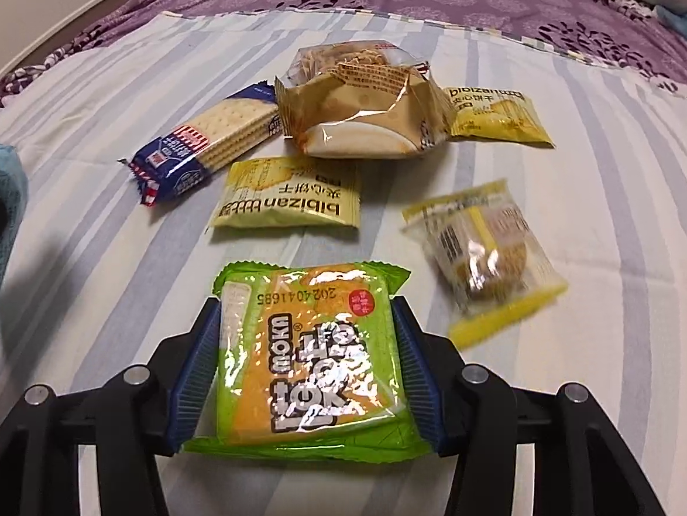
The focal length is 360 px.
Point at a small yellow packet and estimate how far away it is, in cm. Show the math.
Location: (279, 192)
Opposite edges: (224, 192), (358, 191)
Size in pixels = sqrt((358 - 224)^2 + (192 - 191)^2) = 134 px
True size ≈ 7.0 cm
Depth = focal length * true size / size in pixels = 360 * 7.0 / 134 = 18.8 cm
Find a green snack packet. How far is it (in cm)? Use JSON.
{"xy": [308, 379], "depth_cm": 9.5}
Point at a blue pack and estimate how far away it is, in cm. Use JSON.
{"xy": [182, 160], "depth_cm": 19.5}
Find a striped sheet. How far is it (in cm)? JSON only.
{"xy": [81, 284], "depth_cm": 17.6}
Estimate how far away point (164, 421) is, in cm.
6.5
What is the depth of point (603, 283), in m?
0.125
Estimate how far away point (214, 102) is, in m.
0.281
